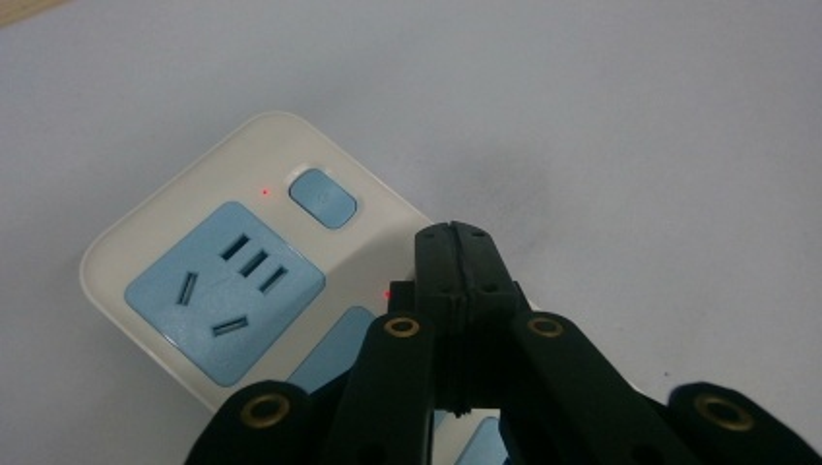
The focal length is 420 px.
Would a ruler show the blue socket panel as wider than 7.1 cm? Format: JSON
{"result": false}
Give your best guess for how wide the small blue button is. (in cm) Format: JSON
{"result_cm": 1.2}
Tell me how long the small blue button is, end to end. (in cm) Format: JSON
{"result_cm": 1.8}
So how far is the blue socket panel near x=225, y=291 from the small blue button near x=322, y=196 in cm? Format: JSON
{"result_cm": 3.5}
